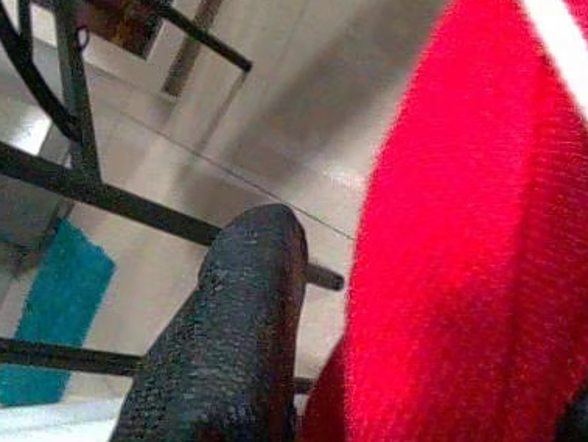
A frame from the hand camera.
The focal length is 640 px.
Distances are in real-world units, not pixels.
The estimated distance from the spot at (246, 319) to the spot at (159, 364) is 0.4 in.
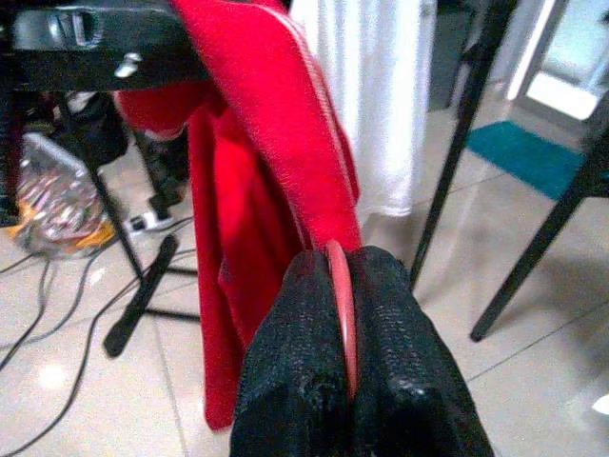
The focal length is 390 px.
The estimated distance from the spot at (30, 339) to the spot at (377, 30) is 39.7 in.
